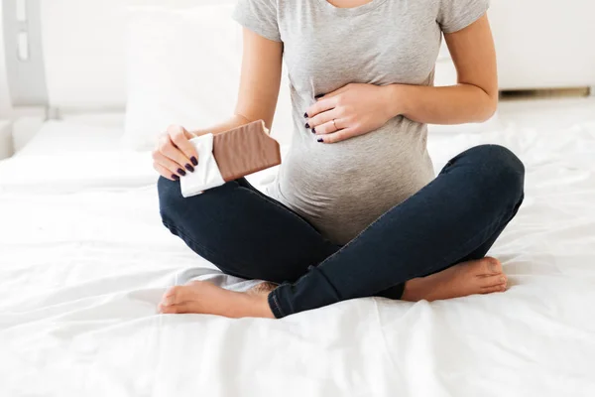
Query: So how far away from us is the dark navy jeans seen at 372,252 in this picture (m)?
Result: 1.93
